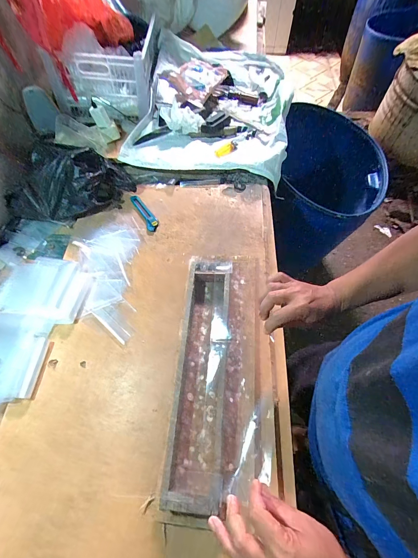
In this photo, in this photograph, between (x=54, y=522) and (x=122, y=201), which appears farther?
(x=122, y=201)

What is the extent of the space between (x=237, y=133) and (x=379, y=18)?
6.767 feet

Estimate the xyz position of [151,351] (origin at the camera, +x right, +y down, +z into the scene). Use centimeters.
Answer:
(-11.8, 14.8, 56.8)

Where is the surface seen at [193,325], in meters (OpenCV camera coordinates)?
(-0.033, 0.096, 0.575)

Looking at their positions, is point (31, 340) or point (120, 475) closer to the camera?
point (120, 475)

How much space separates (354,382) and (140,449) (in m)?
0.376

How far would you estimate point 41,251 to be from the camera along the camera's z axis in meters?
0.715

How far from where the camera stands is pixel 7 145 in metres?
0.694

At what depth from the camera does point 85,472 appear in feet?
1.555

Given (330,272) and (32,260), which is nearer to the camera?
(32,260)

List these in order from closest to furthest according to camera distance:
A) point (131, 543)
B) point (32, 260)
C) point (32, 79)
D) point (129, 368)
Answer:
point (131, 543) < point (129, 368) < point (32, 260) < point (32, 79)

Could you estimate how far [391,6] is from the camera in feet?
6.250

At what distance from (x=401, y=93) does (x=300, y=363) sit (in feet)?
4.945

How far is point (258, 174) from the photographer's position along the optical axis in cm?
80.4

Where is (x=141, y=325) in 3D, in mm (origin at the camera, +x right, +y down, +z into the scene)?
(-145, 100, 598)

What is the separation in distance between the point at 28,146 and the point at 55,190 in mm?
186

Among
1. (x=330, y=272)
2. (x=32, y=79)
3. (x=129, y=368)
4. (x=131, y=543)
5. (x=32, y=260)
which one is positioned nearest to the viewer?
(x=131, y=543)

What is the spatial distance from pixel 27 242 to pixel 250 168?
2.088 feet

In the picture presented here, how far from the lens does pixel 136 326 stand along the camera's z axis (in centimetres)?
59.7

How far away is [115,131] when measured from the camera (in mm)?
839

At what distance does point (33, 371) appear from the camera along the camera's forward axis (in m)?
0.550

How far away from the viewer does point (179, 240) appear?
2.303 ft

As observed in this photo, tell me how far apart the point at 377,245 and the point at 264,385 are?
150.1 centimetres
